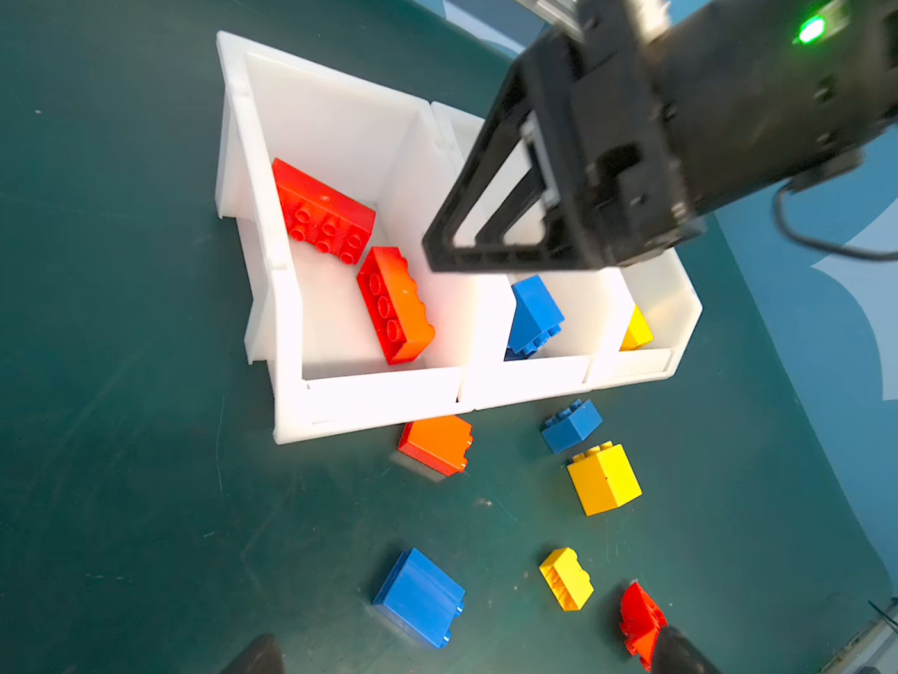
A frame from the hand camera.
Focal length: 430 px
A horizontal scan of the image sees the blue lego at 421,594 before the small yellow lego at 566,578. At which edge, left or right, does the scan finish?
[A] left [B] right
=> B
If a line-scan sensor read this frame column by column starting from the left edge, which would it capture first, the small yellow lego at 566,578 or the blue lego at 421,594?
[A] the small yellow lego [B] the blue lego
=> B
